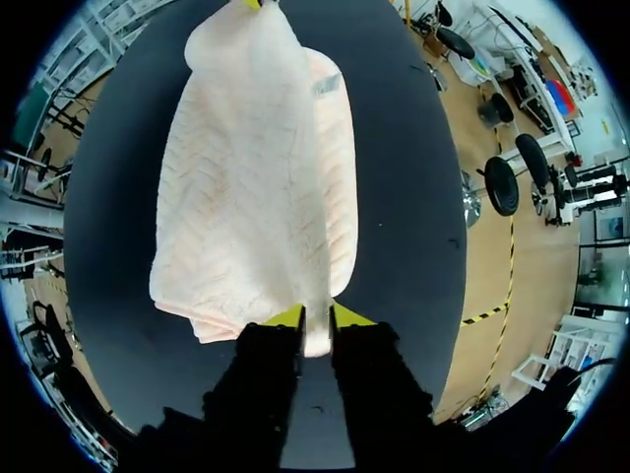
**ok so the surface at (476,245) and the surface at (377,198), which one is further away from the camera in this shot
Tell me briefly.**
The surface at (476,245) is further.

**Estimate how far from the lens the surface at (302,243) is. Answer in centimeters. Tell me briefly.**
Its depth is about 14.6 centimetres.

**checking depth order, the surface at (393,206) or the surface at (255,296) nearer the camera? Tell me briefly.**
The surface at (255,296) is closer.

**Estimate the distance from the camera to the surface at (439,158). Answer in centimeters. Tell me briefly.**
22.1 centimetres, roughly.

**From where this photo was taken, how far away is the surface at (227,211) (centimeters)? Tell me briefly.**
Its depth is about 15.9 centimetres.

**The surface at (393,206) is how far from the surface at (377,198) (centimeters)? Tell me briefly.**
Just about 2.0 centimetres.

